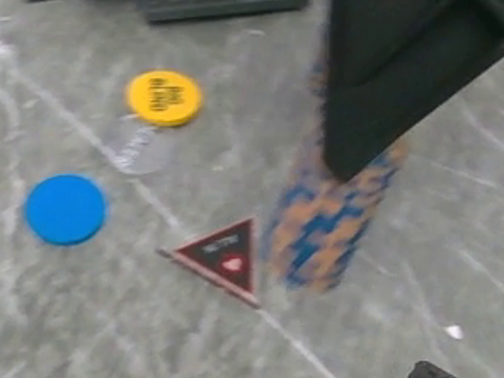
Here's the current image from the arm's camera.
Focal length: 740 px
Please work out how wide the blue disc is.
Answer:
approximately 50 mm
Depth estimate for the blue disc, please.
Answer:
approximately 459 mm
